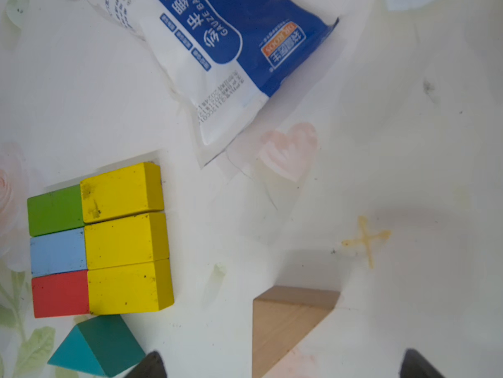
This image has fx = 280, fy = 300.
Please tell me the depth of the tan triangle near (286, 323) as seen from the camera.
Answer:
13.7cm
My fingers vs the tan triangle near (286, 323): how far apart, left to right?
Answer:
0.2cm right
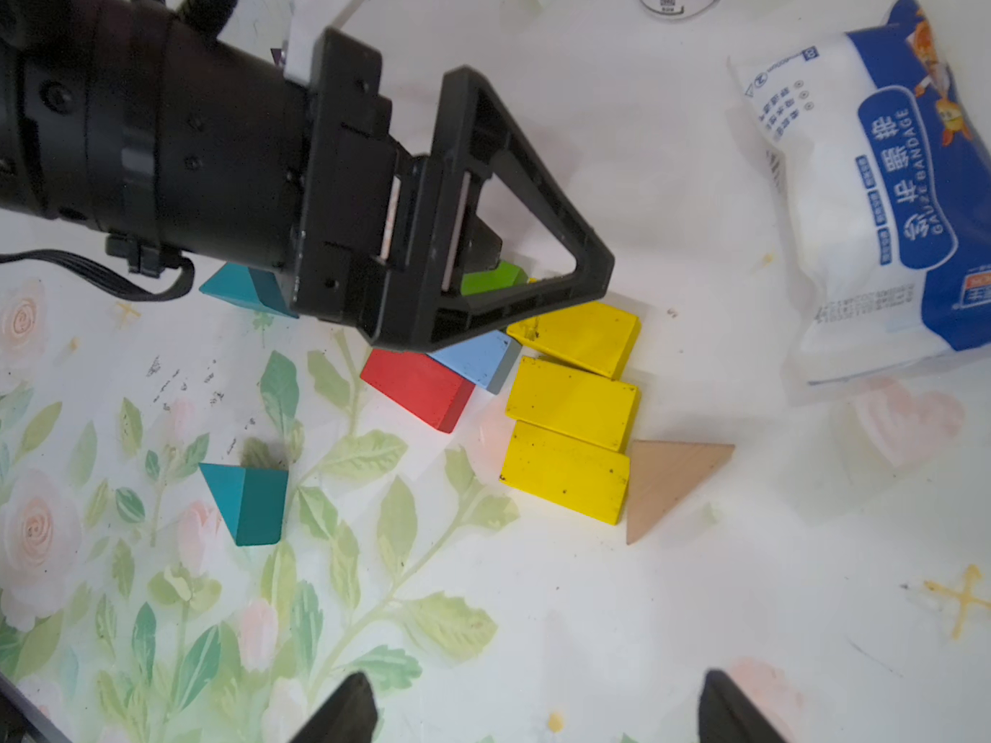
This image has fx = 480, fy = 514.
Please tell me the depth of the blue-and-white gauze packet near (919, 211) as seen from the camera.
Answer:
18.0cm
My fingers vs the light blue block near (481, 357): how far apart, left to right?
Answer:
3.0cm left
